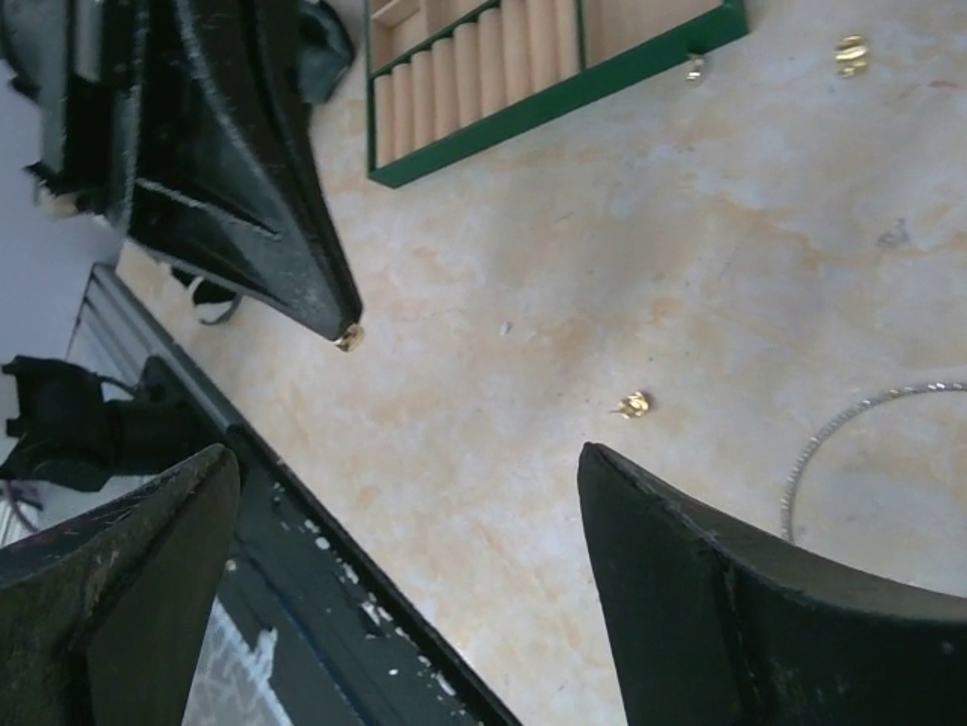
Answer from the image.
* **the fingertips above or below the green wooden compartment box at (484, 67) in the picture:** below
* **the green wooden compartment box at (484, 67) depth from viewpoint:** 349 mm
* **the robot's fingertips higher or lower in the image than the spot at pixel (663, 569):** higher
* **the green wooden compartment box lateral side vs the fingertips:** right
